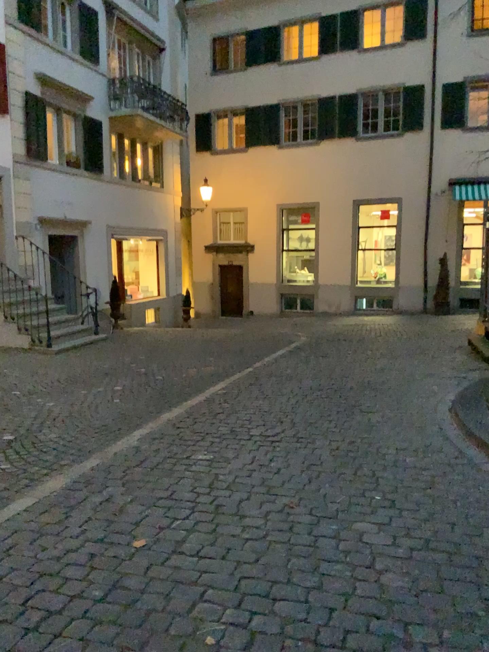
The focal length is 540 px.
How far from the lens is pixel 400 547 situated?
2725mm

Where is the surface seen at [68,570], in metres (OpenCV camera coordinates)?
(-0.82, 1.19, 2.54)

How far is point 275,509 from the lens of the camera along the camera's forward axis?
10.5ft

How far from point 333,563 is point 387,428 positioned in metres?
2.36

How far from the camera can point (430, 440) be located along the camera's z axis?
4.42 m

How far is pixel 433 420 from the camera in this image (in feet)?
16.2

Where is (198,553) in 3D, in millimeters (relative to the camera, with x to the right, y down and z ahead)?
(-224, 1170, 2697)

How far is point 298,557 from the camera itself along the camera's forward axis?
2.64 meters

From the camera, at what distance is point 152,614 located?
7.32 feet

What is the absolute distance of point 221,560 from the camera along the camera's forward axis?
103 inches

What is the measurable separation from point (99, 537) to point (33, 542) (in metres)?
0.34

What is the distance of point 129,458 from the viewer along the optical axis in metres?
4.15

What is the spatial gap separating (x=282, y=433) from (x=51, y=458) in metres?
1.92

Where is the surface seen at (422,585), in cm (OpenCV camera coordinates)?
(80, 119, 240)

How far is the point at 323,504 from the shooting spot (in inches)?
128
